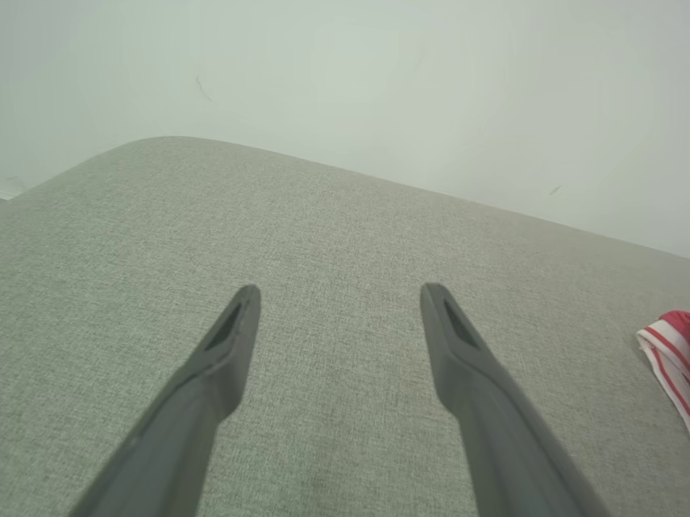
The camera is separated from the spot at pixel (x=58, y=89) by 61.7 centimetres.
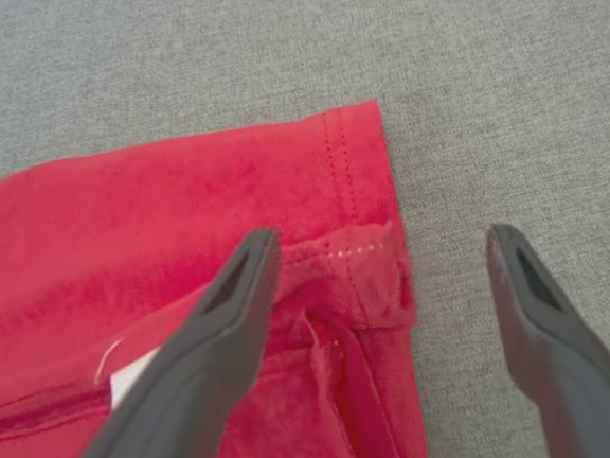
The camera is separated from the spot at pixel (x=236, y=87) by 20.2 centimetres.
